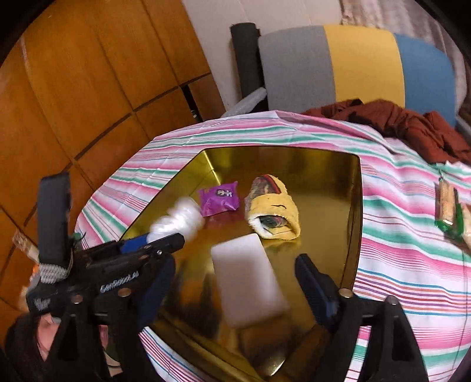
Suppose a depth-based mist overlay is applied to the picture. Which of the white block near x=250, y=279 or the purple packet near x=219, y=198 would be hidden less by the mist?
the white block
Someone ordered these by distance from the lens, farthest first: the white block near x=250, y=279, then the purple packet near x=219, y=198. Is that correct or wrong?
wrong
